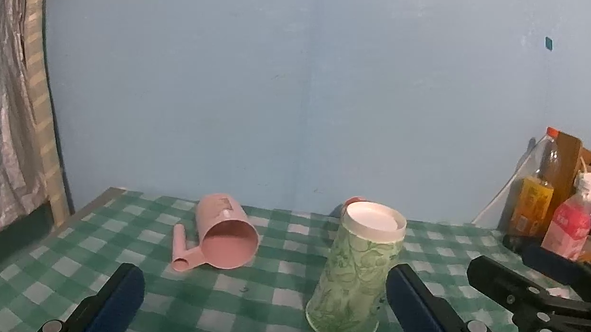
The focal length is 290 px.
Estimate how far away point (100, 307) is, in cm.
7.2
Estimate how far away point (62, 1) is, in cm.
42.2
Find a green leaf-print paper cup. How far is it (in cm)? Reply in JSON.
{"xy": [340, 311], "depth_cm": 25.4}
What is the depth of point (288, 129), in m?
0.50
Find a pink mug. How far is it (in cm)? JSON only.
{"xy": [230, 242], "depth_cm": 39.5}
